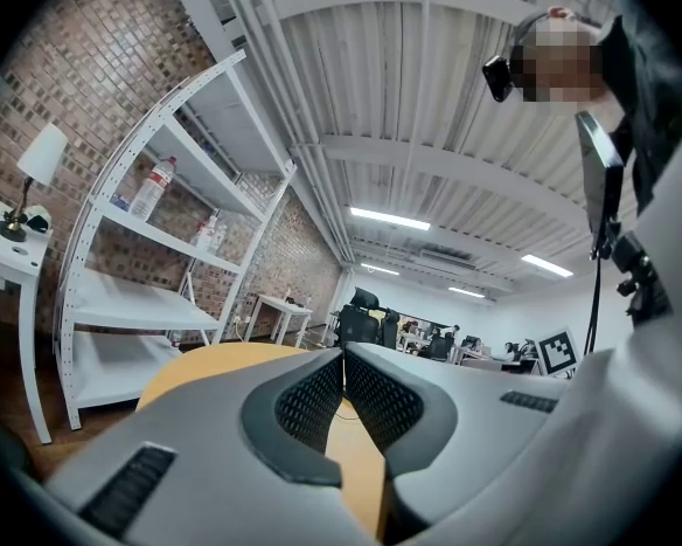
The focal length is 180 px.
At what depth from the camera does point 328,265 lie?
4695mm

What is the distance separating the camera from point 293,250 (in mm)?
2831

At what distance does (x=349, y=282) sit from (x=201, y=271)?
153.66 inches

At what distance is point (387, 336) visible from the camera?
6.322 ft

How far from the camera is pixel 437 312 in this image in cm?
440.2

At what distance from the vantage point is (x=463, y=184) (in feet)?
6.208

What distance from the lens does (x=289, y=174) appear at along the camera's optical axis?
4.100ft

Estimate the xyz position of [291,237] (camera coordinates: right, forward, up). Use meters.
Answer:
(-0.772, 2.643, 0.541)

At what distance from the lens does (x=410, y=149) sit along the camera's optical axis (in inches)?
54.47

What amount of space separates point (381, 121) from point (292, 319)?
138.67 inches

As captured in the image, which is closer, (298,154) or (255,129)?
(255,129)

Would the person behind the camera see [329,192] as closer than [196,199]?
No

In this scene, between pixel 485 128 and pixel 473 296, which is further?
pixel 473 296

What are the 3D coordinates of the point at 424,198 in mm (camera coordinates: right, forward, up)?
(1288, 2421, 1144)

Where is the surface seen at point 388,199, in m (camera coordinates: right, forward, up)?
(0.786, 2.720, 1.219)

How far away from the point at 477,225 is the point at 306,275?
331.4 cm

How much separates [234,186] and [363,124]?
64.46 inches

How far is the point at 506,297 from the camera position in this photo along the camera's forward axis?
13.069 feet

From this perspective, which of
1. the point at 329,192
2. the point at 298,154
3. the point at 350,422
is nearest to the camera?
the point at 350,422

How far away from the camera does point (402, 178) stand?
2155 millimetres

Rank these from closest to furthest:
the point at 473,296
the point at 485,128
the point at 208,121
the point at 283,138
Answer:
the point at 208,121, the point at 485,128, the point at 283,138, the point at 473,296

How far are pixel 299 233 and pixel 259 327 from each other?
1.613 m

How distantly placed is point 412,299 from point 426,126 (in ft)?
13.279
